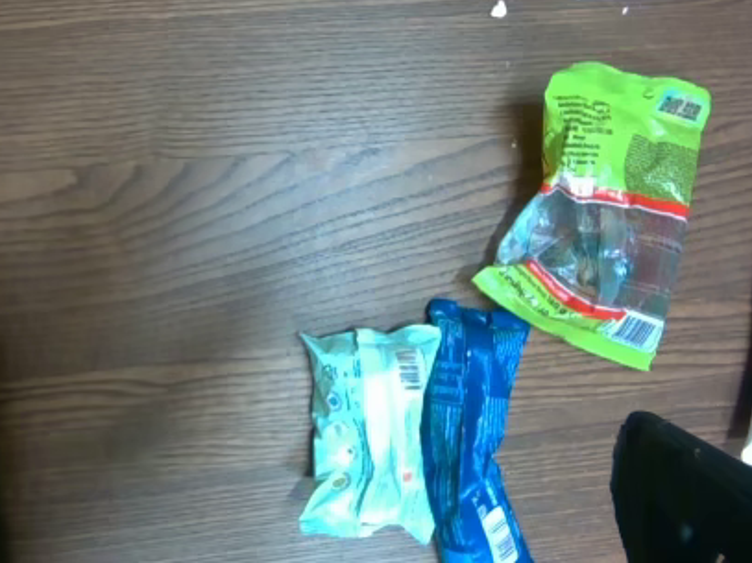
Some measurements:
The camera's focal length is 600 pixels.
To bring the tool in line with the blue packet at (473, 377), nudge it right.
Projected onto the approach axis, the distance from the fingertips to the blue packet at (473, 377) comes to 21.1 cm.
